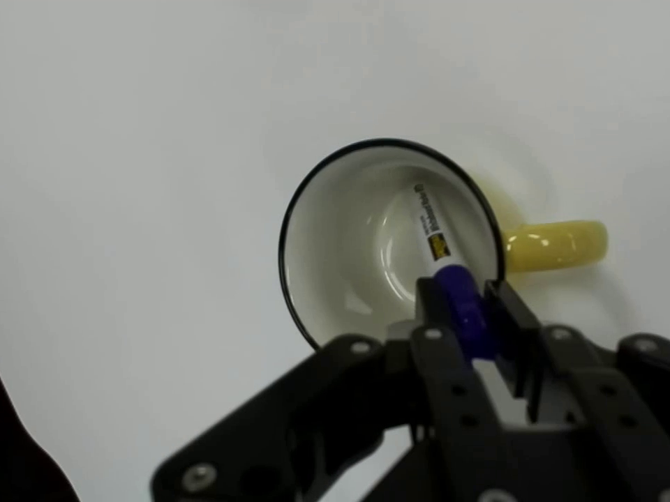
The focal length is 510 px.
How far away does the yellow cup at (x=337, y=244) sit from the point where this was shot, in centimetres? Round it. 24
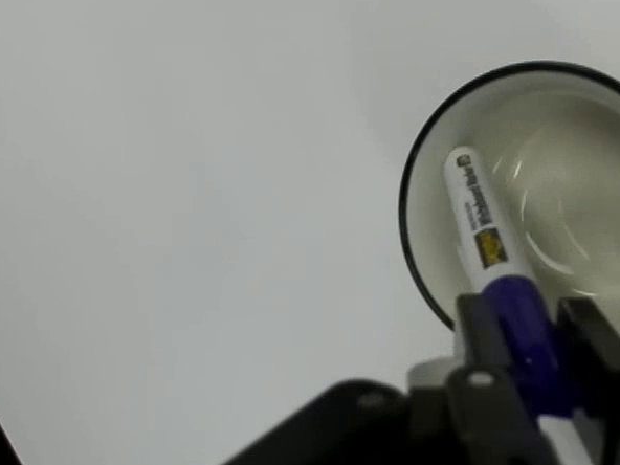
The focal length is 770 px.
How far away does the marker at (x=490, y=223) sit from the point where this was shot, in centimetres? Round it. 20
